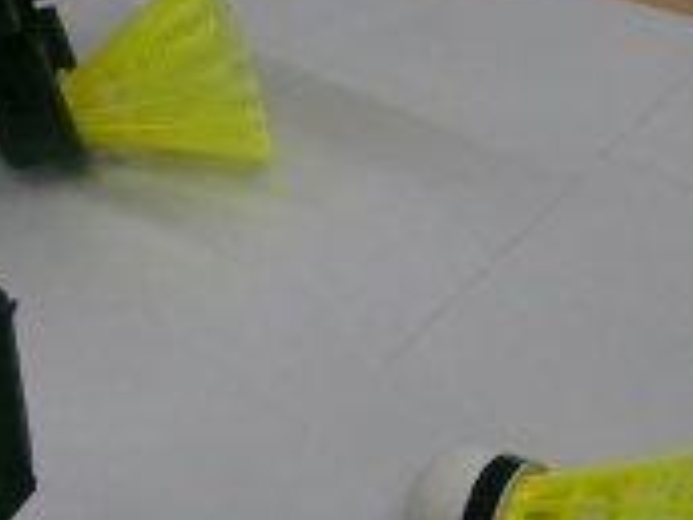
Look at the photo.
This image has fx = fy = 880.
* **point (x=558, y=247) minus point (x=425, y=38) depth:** -123 millimeters
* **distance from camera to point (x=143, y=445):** 197 millimeters
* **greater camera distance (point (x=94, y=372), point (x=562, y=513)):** Point (x=94, y=372)
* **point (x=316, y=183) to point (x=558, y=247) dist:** 80 millimeters
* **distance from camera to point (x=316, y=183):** 286 millimeters
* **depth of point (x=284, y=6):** 407 millimeters
